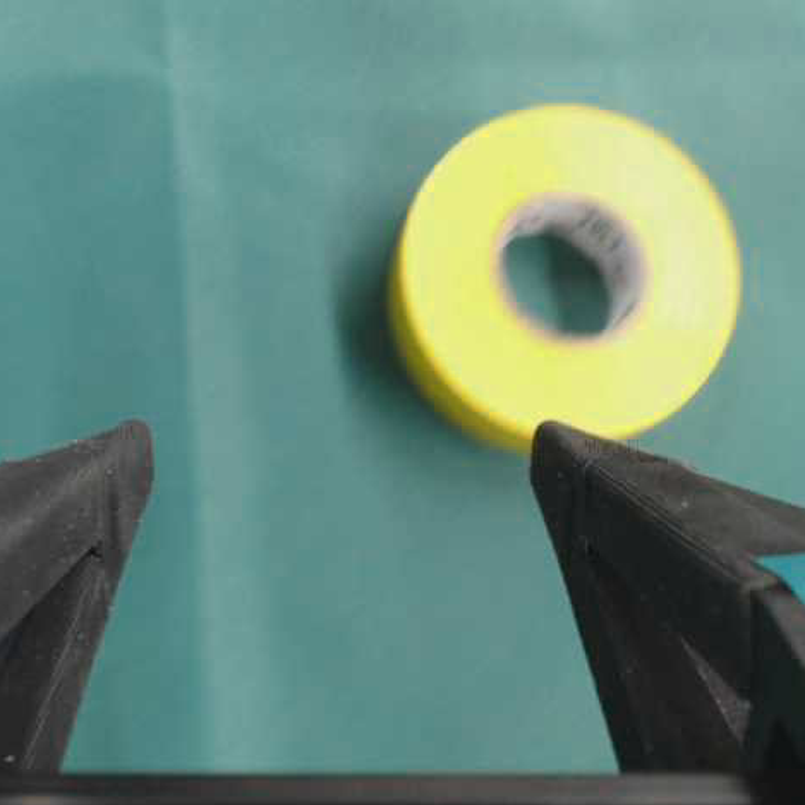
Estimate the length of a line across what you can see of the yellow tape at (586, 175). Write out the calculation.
Physical size ≈ 7.8 cm
Edge pixels: (389, 298), (736, 251)
Apparent size = √((736 − 389)² + (298 − 251)²) = 350 px
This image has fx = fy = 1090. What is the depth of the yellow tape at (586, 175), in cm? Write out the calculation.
Depth = focal length × physical size / apparent size = 1090 × 7.8 / 350 = 24.3 cm
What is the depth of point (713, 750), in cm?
11.9
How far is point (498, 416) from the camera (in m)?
0.228
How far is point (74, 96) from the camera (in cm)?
25.3
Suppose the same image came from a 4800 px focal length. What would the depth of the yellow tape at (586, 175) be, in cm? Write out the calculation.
Depth = focal length × physical size / apparent size = 4800 × 7.8 / 350 = 107.0 cm
